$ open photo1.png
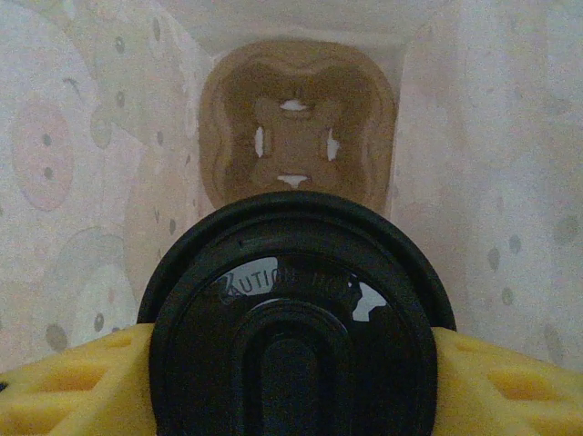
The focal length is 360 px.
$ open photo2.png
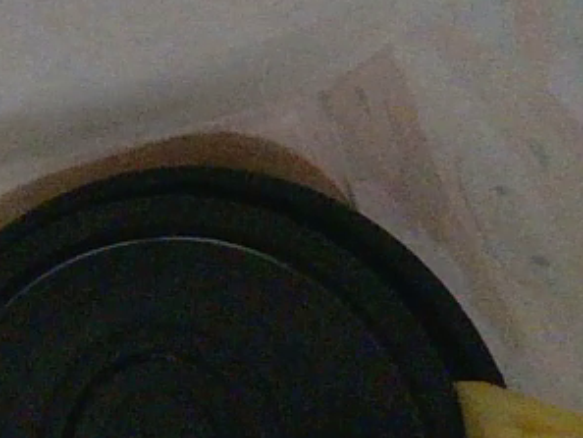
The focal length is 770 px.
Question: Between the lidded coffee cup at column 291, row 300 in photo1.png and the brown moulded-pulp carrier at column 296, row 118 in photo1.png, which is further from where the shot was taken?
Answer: The brown moulded-pulp carrier, by depth.

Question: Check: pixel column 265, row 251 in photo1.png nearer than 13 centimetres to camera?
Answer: yes

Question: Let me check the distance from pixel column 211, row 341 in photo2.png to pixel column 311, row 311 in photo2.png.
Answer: Estimated: 1 centimetre.

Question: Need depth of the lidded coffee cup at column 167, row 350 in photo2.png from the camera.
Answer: Roughly 9 centimetres.

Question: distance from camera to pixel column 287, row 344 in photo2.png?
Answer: That's 9 centimetres.

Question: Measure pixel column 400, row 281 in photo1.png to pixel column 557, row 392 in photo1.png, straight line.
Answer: roughly 3 centimetres

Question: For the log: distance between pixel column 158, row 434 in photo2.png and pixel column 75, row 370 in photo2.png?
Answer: Around 1 centimetre, point to point.

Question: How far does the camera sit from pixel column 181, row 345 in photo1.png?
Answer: I'd say 8 centimetres.

